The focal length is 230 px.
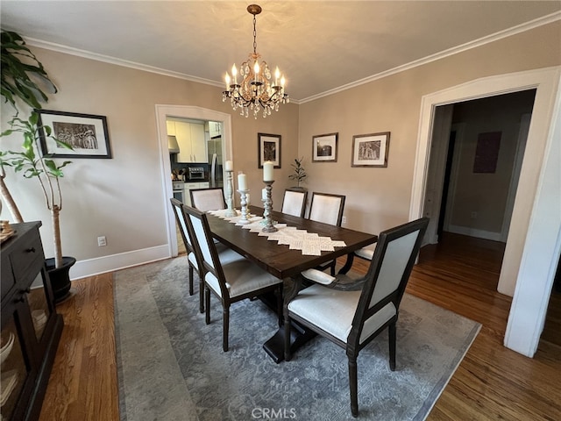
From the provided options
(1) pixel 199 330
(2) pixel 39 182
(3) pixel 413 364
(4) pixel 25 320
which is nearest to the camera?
(4) pixel 25 320

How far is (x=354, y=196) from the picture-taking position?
11.6 ft

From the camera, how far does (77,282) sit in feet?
8.47

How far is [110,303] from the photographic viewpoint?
220cm

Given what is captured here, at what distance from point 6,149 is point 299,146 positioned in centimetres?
377

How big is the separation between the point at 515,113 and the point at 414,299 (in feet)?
12.5

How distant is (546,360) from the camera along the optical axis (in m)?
1.53

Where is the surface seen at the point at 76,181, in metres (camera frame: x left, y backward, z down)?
(2.28, -2.53, -0.32)

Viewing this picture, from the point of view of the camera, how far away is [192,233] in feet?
5.48

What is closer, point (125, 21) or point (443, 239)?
point (125, 21)

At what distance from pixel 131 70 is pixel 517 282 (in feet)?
13.7

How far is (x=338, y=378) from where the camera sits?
1.41 metres

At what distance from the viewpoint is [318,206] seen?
8.25ft

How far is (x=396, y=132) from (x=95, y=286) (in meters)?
4.02

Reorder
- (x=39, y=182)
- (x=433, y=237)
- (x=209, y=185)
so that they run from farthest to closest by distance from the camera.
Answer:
(x=209, y=185) → (x=433, y=237) → (x=39, y=182)

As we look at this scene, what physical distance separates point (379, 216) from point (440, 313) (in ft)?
4.90

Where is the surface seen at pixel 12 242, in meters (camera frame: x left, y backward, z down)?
(1.42, -1.20, 0.17)

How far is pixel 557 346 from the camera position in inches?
64.7

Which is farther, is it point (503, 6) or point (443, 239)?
point (443, 239)

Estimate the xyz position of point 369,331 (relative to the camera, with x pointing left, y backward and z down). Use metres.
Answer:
(-0.48, -1.23, 0.65)

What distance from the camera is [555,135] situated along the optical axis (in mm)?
1356

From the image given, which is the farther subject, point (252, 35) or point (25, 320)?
point (252, 35)

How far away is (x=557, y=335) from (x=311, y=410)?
6.64ft
